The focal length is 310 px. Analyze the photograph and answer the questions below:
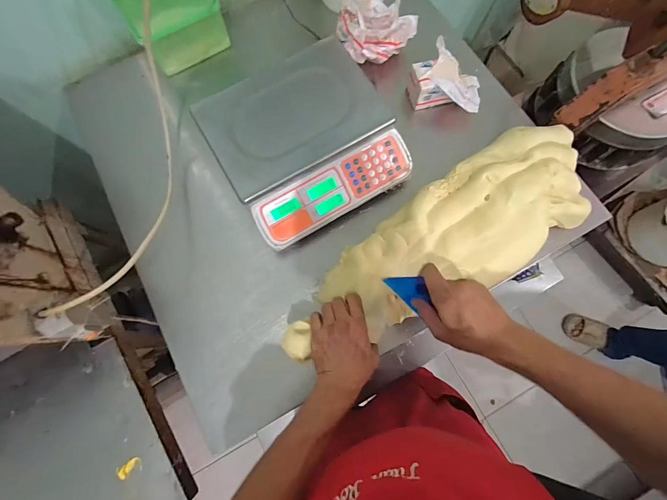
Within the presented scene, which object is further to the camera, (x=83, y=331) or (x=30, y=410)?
(x=30, y=410)

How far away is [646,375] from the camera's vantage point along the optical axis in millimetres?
1261

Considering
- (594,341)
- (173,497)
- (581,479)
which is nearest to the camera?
(173,497)

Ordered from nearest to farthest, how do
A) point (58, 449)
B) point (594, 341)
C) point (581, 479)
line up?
point (58, 449) < point (581, 479) < point (594, 341)

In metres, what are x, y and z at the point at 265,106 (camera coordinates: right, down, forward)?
(-0.124, -0.262, 0.563)

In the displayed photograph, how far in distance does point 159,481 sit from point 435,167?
35.48 inches

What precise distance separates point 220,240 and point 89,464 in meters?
0.517

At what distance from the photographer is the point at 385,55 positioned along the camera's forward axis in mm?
669

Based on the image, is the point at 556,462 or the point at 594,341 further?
the point at 594,341

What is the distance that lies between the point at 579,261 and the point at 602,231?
175 millimetres

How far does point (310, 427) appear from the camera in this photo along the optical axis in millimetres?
401

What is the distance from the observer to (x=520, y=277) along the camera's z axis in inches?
32.10

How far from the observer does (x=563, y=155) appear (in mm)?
598

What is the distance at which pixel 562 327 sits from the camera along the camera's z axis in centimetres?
139.8

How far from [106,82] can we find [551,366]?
1.066m

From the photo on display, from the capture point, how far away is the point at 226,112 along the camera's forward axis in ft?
1.829

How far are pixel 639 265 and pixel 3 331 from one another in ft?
6.408

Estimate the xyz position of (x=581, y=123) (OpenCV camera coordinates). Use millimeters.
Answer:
(496, -253, 616)

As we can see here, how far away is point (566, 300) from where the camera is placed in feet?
4.719

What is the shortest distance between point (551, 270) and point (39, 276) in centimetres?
117.5

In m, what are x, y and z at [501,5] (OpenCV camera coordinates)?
(0.645, -0.941, 1.182)

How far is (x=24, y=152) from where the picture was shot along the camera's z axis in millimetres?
783

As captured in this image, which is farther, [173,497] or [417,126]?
[417,126]
